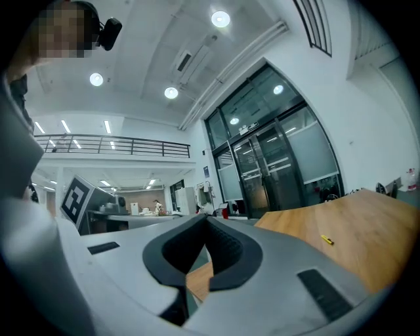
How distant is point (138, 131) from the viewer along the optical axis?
3.59 m

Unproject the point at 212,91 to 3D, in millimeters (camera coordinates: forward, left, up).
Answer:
(3215, -201, 2829)

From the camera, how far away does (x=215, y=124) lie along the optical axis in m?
3.99

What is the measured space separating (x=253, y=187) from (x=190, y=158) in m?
2.93

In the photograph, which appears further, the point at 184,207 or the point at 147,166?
the point at 184,207

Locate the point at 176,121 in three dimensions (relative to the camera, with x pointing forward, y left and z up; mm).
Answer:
(4790, 1602, 2335)

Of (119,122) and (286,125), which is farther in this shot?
(119,122)

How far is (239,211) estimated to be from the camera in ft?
10.12

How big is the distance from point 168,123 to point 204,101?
208.4 centimetres

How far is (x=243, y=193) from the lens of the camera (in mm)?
2869

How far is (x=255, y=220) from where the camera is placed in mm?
2476

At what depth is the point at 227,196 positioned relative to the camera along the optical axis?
347.7 centimetres

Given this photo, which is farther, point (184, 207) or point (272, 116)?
point (184, 207)

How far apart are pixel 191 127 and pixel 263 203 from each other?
176.92 inches

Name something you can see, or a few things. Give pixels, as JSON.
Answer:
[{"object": "knife", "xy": [327, 239]}]

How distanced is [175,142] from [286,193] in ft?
14.90

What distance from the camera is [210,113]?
4045 millimetres

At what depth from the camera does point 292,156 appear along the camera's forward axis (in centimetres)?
186.4
